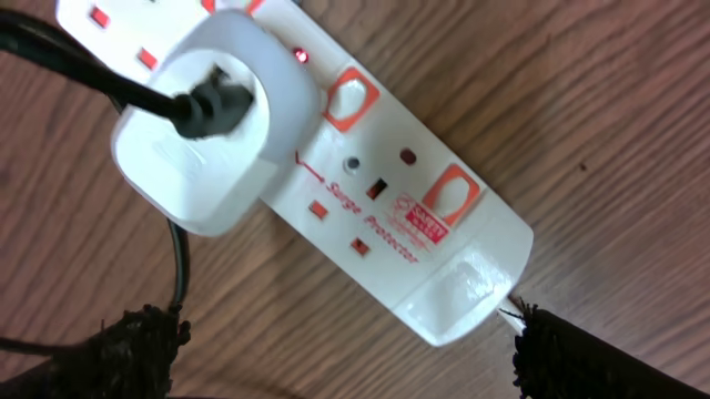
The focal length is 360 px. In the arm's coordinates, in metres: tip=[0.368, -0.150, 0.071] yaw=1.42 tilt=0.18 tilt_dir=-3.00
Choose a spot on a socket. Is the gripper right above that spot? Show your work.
Socket: at (387, 211)
Spot straight below the gripper: (359, 252)
Gap right in the image ≈ 0.010 m
Gap up in the image ≈ 0.018 m
Image right, in the arm's axes = (cos(yaw), sin(yaw)) = (cos(1.42), sin(1.42)) = (0.150, 0.989)
Image up, in the arm's axes = (-sin(yaw), cos(yaw)) = (-0.989, 0.150)
Move = gap right · image right + gap up · image up = 0.010 · (0.150, 0.989) + 0.018 · (-0.989, 0.150) = (-0.016, 0.013) m
Target = tip + move = (0.368, -0.150) + (-0.016, 0.013) = (0.352, -0.137) m
Length of the move = √((-0.016)² + 0.013²) = 0.021 m
Lined up (within 0.02 m)? 0.021 ≥ 0.02, so no
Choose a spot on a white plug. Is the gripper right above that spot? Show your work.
White plug: at (198, 175)
Spot straight below the gripper: (359, 252)
Gap right in the image ≈ -0.049 m
Gap up in the image ≈ 0.036 m
Image right, in the arm's axes = (cos(yaw), sin(yaw)) = (cos(1.42), sin(1.42)) = (0.150, 0.989)
Image up, in the arm's axes = (-sin(yaw), cos(yaw)) = (-0.989, 0.150)
Move = gap right · image right + gap up · image up = -0.049 · (0.150, 0.989) + 0.036 · (-0.989, 0.150) = (-0.043, -0.043) m
Target = tip + move = (0.368, -0.150) + (-0.043, -0.043) = (0.325, -0.193) m
Length of the move = √((-0.043)² + (-0.043)²) = 0.061 m
Lined up (within 0.02 m)? 0.061 ≥ 0.02, so no
